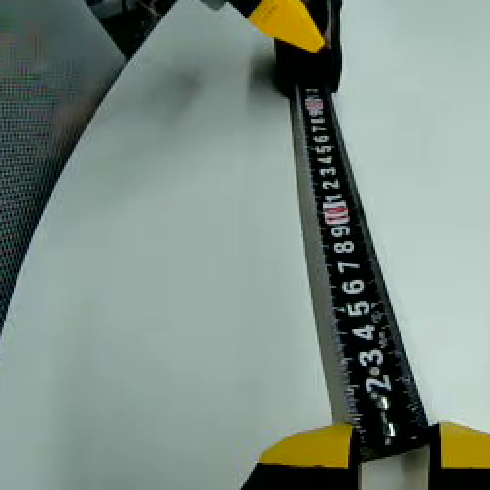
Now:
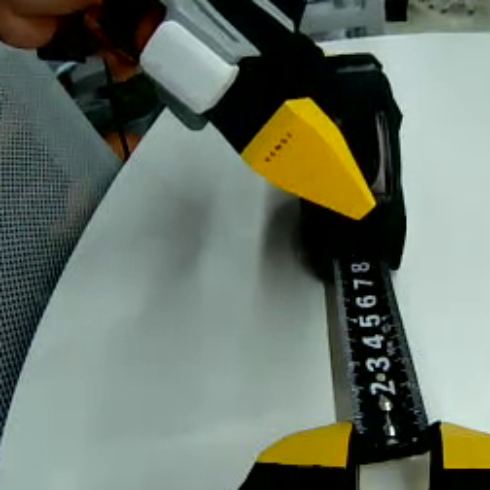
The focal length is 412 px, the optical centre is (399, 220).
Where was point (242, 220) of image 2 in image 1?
[228, 79]
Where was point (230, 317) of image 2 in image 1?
[222, 124]
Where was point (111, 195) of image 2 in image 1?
[122, 79]
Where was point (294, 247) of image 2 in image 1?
[266, 89]
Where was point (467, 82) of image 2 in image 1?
[402, 0]
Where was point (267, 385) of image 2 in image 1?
[246, 151]
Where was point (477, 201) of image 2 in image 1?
[394, 63]
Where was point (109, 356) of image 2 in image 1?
[132, 156]
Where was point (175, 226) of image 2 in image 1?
[178, 87]
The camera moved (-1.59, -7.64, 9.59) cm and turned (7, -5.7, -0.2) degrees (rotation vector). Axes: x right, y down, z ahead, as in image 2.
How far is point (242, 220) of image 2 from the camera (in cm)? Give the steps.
Match in image 1: (228, 79)
Lens distortion: too large to triangulate
Depth by eye ≈ 22.5 cm
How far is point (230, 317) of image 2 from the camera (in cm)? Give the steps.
Match in image 1: (222, 124)
Lens distortion: too large to triangulate
Depth by eye ≈ 17.1 cm
